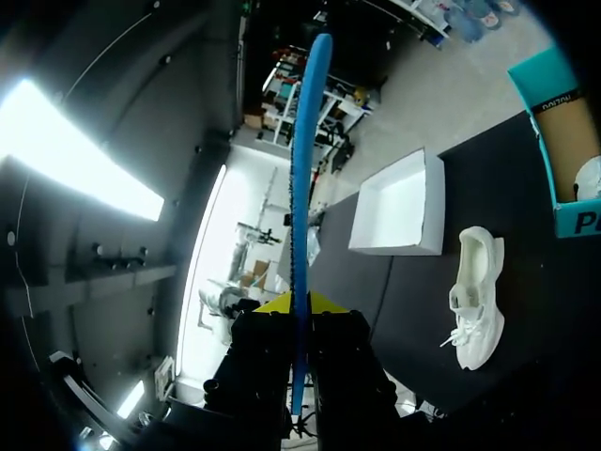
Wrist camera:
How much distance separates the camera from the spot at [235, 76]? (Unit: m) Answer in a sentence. It's roughly 3.08 m from the lens.
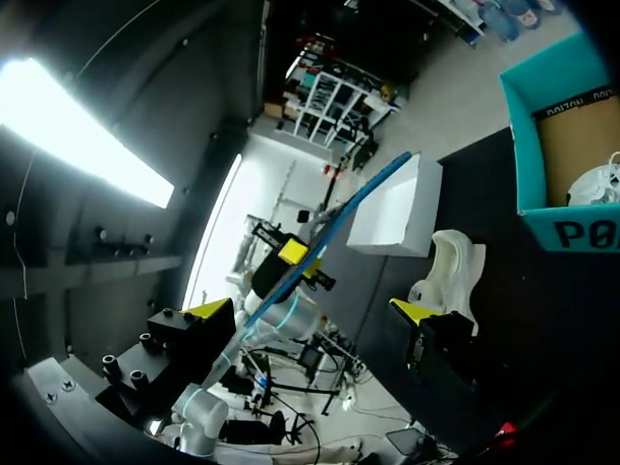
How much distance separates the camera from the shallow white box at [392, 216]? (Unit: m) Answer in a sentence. It's roughly 0.78 m from the lens.
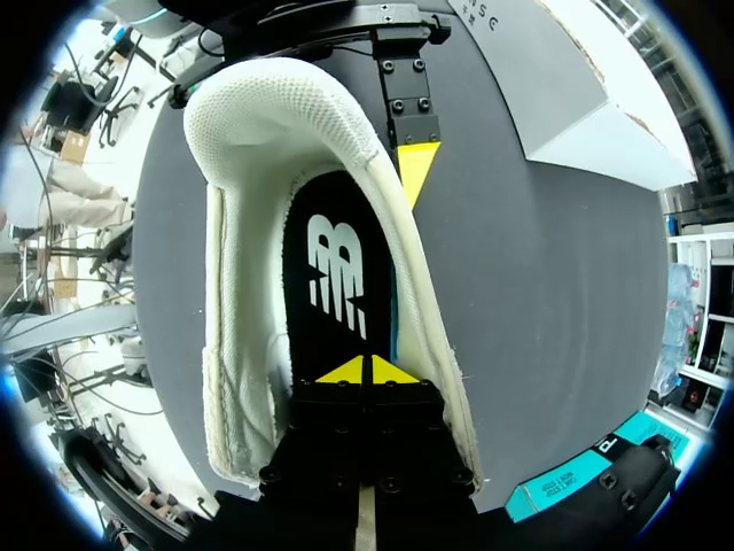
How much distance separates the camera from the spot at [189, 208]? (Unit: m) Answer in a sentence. It's roughly 0.16 m from the lens.
